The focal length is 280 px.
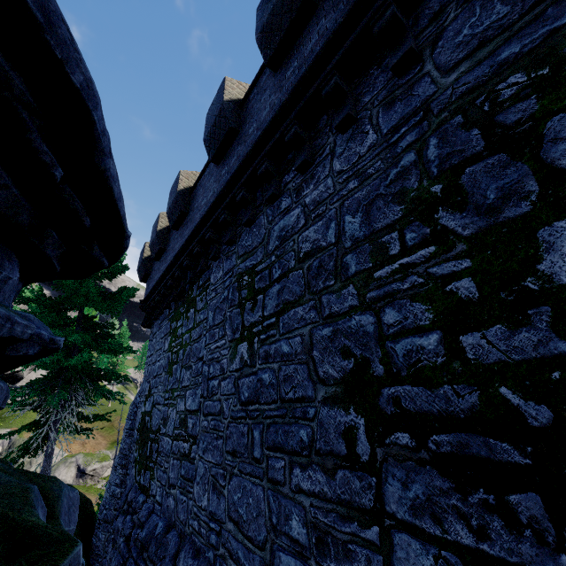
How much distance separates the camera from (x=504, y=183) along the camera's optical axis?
7.92 feet

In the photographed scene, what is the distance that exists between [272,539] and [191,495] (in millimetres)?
3232

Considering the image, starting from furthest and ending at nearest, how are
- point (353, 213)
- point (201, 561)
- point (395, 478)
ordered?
point (201, 561), point (353, 213), point (395, 478)

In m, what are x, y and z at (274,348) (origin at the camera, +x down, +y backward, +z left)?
(1.10, -4.77, 0.15)

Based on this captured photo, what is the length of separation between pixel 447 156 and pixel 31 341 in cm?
609

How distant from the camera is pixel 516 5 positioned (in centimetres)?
264

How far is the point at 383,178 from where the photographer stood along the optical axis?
3547 millimetres

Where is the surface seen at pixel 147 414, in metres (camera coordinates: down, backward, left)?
(5.09, -11.04, 5.26)

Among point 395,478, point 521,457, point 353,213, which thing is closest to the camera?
point 521,457

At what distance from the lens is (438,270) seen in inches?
107

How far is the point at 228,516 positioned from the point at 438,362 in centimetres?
461

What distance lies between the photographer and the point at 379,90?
13.0 ft

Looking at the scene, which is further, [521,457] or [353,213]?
[353,213]

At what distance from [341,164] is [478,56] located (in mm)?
1882

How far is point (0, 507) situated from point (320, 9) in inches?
312

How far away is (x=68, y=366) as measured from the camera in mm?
11948

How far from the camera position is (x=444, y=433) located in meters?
2.40

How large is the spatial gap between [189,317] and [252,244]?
13.4ft

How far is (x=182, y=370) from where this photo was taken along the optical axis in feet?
28.3

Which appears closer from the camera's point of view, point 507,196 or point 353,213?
point 507,196

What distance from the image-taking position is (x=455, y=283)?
101 inches

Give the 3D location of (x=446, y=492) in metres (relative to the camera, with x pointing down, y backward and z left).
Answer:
(1.70, -2.29, -1.33)

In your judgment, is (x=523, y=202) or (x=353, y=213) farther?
(x=353, y=213)
